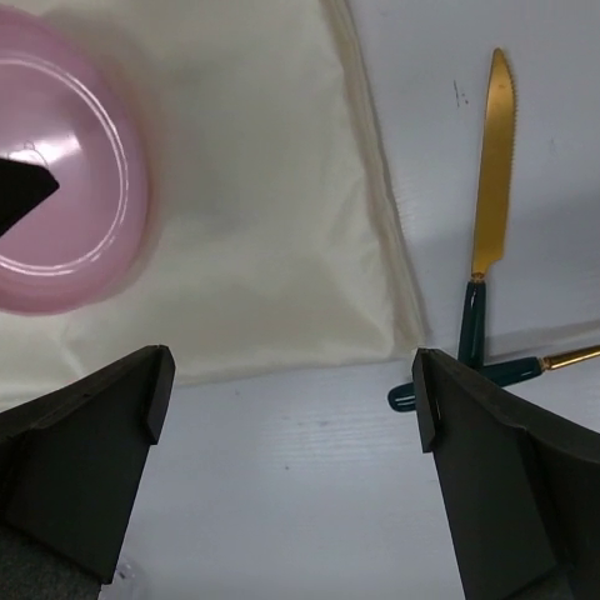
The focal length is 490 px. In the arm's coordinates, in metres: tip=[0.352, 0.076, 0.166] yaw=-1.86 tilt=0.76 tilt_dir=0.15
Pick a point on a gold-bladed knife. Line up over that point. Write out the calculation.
Gold-bladed knife: at (500, 111)
Where the gripper would land: (398, 283)
Offset right in the image ≈ 0.050 m
Offset up in the image ≈ 0.092 m
Image right, in the arm's axes = (cos(yaw), sin(yaw)) = (cos(-1.86), sin(-1.86)) = (-0.285, -0.958)
Image up, in the arm's axes = (-sin(yaw), cos(yaw)) = (0.958, -0.285)
Move = offset right × image right + offset up × image up = 0.050 × (-0.285, -0.958) + 0.092 × (0.958, -0.285) = (0.074, -0.074) m
Target = tip + move = (0.352, 0.076) + (0.074, -0.074) = (0.426, 0.002) m
Length of the move = √(0.074² + (-0.074)²) = 0.105 m
Already lined up (within 0.02 m)? 0.105 ≥ 0.02, so no
